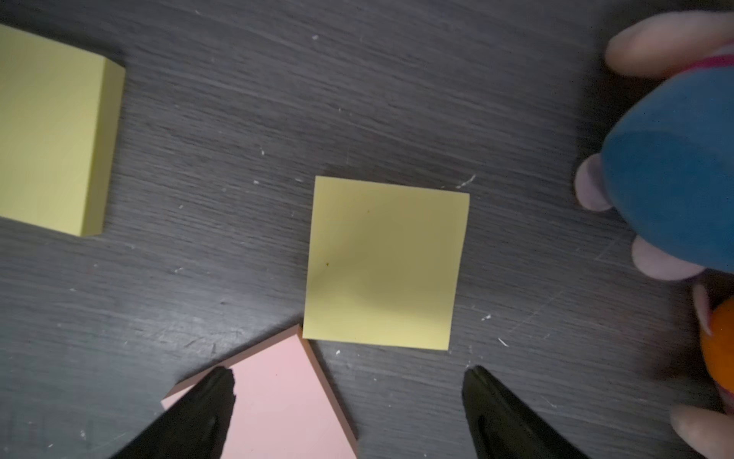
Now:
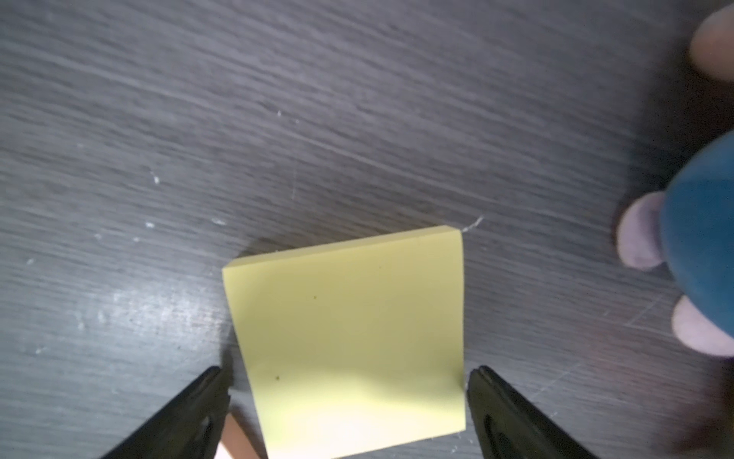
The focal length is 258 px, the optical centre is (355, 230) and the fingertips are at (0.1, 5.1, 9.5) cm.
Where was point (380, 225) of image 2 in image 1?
[405, 181]
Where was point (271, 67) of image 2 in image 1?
[335, 82]
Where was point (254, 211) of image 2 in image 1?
[321, 172]
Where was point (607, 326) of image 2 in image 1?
[580, 260]
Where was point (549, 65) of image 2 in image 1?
[511, 73]
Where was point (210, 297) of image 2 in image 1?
[289, 232]
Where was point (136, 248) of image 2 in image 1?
[246, 197]
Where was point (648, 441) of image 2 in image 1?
[632, 366]
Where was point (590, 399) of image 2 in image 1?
[576, 323]
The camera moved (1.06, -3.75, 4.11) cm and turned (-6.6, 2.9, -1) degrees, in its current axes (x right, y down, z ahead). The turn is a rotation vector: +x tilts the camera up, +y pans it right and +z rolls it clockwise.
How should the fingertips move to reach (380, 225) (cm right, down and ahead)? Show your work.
Match in image 1: (405, 181)
Lens distortion: small
With the camera's turn undone = (405, 181) rotated by (6.6, -2.9, 1) degrees = (394, 151)
Shift in y = 151 − 225 = -74 px
Pixels from centre = 151 − 230 = -79 px
Depth = (focal length × move down − pixels from centre × move ahead) ÷ shift = (258 × (-3.75) − (-79) × 4.11) ÷ (-74) = (-967.5 − (-324.69)) ÷ (-74) = -642.81 ÷ (-74) = 8.7 cm
Right of the camera = (x − centre x) × depth ÷ focal length = (380 − 355) × 8.7 ÷ 258 = 0.8 cm
Down from the camera = (y − centre y) × depth ÷ focal length = (225 − 230) × 8.7 ÷ 258 = -0.2 cm
Offset = (right, down, depth) − fingertips = (0.8, -0.2, 8.7) − (0.1, 5.1, 9.5) = (0.7, -5.3, -0.8) cm
Would closing now pinch that exact spot? no
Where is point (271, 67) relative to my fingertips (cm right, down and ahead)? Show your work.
Match in image 1: (335, 82)
Lens distortion: small
With the camera's turn undone = (335, 82) rotated by (6.6, -2.9, 1) degrees = (323, 38)
Shift in x = 323 − 271 = 52 px
Pixels from centre = 323 − 355 = -32 px
Depth = (focal length × move right − pixels from centre × move ahead) ÷ shift = (258 × 1.06 − (-32) × 4.11) ÷ 52 = (273.48 − (-131.52)) ÷ 52 = 405 ÷ 52 = 7.8 cm
Right of the camera ≈ -2.6 cm
Down from the camera ≈ -4.6 cm
Offset = (right, down, depth) − fingertips = (-2.6, -4.6, 7.8) − (0.1, 5.1, 9.5) = (-2.7, -9.7, -1.7) cm
Would closing now pinch that exact spot? no
